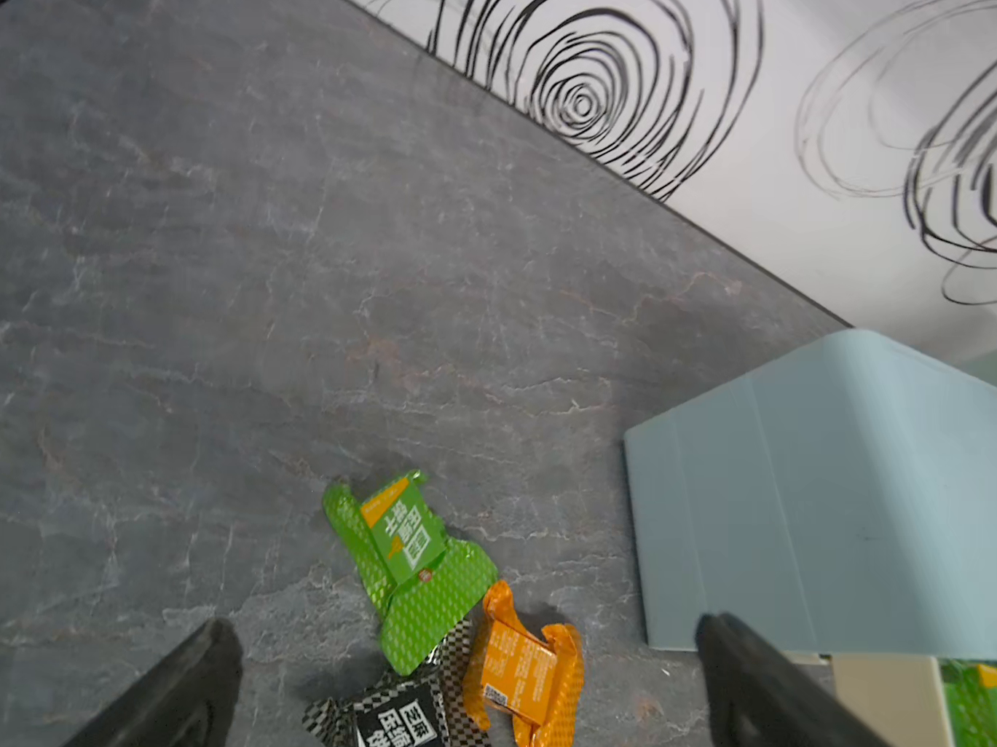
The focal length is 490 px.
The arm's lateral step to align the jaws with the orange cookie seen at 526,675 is three centimetres to the right.
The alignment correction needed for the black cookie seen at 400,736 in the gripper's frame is three centimetres to the left and fourteen centimetres down.
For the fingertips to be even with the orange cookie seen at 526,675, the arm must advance nine centimetres.
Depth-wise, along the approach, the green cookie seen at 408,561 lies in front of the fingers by eleven centimetres.
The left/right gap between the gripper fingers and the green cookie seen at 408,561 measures three centimetres to the left.
